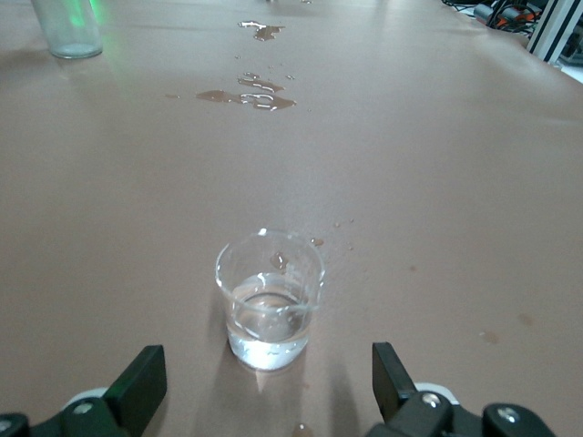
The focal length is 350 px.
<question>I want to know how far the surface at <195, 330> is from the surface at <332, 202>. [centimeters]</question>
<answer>15.2 cm</answer>
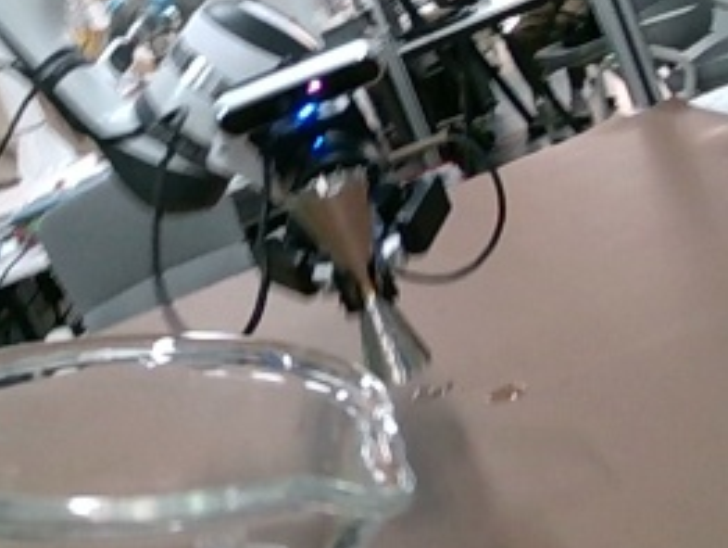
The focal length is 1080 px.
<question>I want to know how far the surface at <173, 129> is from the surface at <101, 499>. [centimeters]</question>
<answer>61.6 cm</answer>
